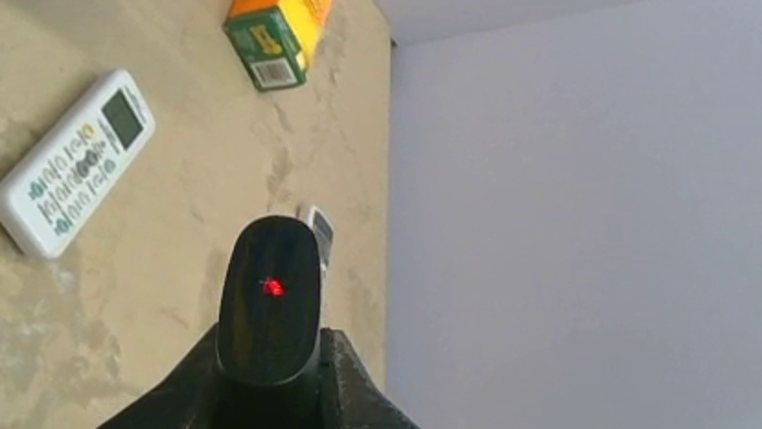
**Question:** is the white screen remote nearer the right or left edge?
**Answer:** left

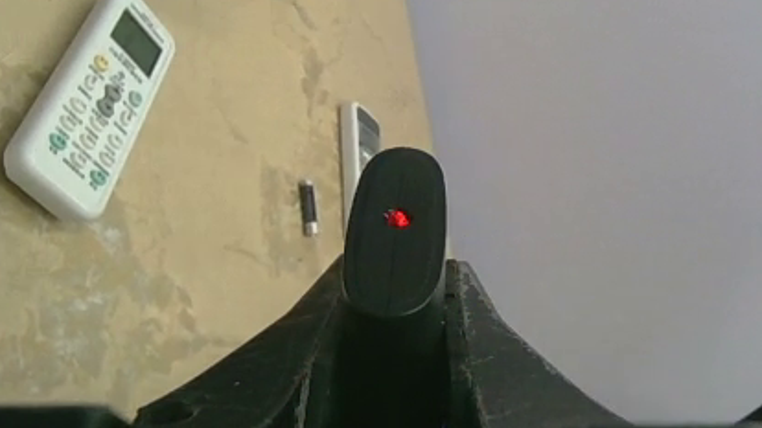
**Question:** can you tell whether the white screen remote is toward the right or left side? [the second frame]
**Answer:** left

